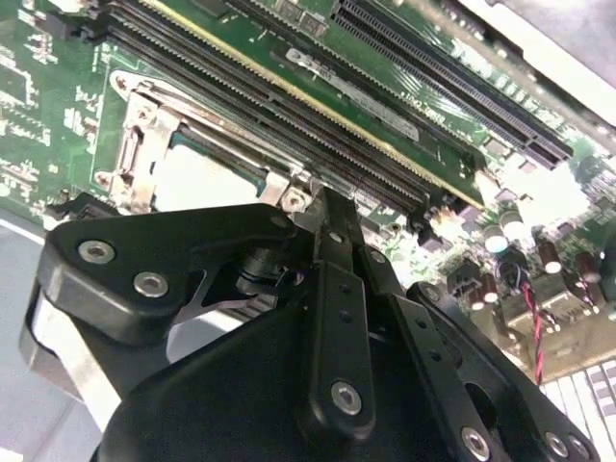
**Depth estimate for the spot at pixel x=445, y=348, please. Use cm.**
Approximately 8.6 centimetres.

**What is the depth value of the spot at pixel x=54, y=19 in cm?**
Its depth is about 11.9 centimetres.

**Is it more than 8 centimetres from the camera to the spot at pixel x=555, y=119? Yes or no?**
yes

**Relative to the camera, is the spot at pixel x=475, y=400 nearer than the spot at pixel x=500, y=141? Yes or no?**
yes

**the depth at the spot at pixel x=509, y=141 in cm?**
About 12.7 centimetres from the camera.

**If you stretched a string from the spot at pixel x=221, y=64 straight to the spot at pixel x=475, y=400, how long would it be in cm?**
Roughly 13.1 centimetres.

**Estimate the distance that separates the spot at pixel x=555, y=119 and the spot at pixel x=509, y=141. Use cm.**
My estimate is 1.8 centimetres.

